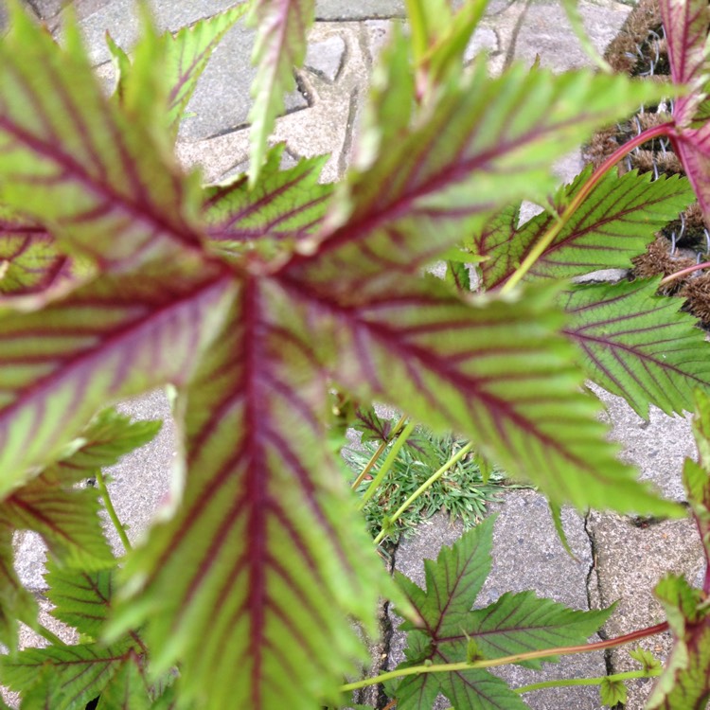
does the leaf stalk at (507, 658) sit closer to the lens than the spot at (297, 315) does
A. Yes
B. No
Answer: B. No
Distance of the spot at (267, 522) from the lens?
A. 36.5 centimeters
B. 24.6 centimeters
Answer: A. 36.5 centimeters
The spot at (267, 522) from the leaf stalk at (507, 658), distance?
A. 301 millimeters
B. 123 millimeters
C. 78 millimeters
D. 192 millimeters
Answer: D. 192 millimeters
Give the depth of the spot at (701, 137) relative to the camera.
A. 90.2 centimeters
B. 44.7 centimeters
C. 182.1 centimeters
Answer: B. 44.7 centimeters
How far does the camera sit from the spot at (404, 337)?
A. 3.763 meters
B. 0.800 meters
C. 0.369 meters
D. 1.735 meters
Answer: C. 0.369 meters
